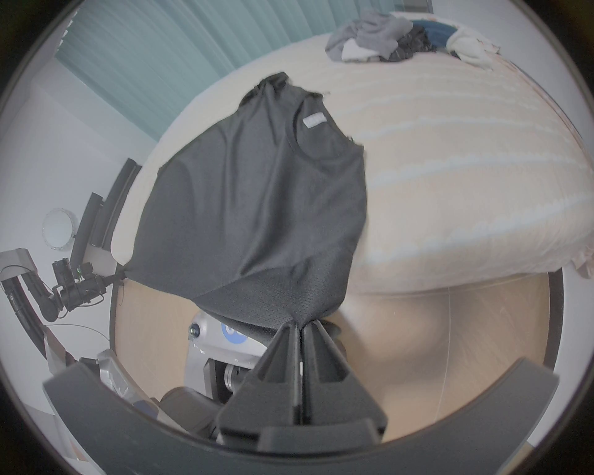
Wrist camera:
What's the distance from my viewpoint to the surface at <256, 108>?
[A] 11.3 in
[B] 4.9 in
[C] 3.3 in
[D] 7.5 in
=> [A]
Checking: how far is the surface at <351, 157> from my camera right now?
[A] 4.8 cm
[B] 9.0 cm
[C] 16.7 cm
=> [C]
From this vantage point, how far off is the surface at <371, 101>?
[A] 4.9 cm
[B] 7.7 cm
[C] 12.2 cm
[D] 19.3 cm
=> [D]
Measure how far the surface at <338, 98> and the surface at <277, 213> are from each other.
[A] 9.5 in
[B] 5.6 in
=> [A]
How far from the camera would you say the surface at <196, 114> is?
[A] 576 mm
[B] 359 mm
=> [A]
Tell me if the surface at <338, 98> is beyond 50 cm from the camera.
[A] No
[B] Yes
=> [A]
